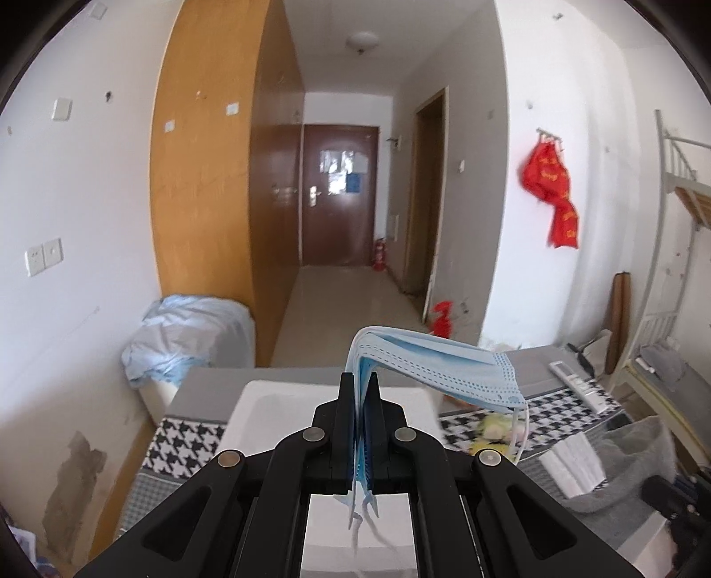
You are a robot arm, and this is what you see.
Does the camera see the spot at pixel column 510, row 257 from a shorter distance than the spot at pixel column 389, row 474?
no
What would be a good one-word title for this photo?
Mask
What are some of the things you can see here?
Face mask, black gripper, table, door, red bags, bunk bed frame
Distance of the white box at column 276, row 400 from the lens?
0.8 ft
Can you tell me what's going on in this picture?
A black gripper holds a light blue face mask over a table in a white-walled room, with a hallway leading to a dark reddish-brown door behind it.
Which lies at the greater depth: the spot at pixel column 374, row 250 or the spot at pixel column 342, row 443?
the spot at pixel column 374, row 250
